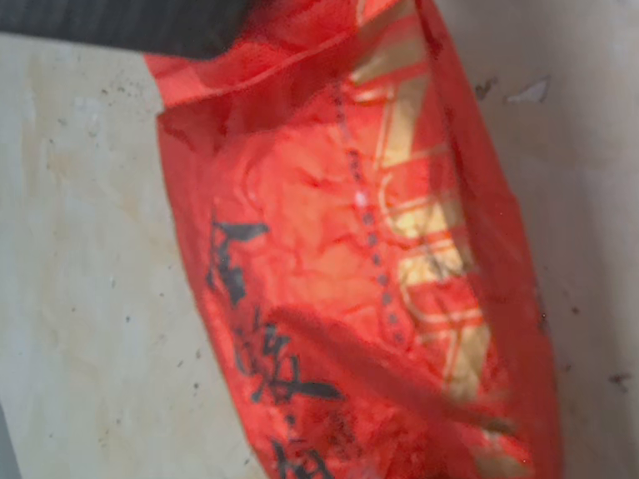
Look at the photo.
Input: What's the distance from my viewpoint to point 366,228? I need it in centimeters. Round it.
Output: Approx. 8 cm.
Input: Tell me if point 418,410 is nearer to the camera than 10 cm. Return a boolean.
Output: True
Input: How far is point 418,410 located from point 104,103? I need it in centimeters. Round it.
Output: Approx. 15 cm.
